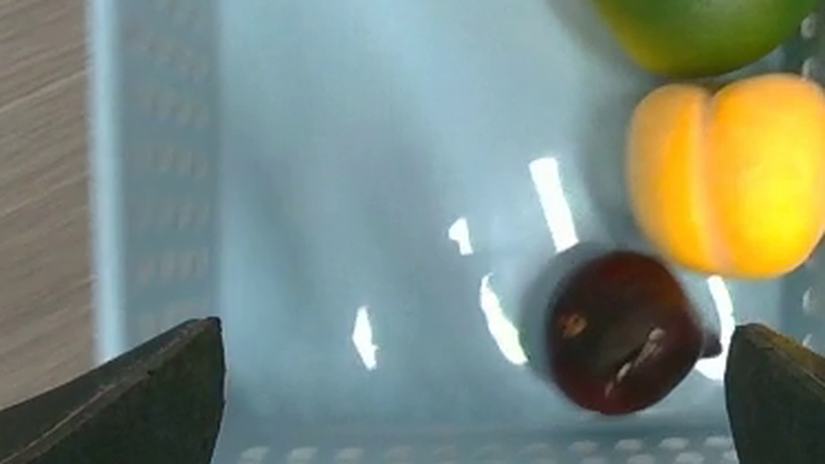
Prompt: Given that the light blue basket at pixel (366,95) won't move, must the dark purple fruit at pixel (623,328) go left or right to reach it?
Response: left

Prompt: Does the dark purple fruit at pixel (623,328) stay within the width that fits between gripper fingers opened to 90 millimeters?
Response: yes

Prompt: Does the light blue basket at pixel (366,95) need to move down or up in the image so that it reaches the dark purple fruit at pixel (623,328)?
Response: down

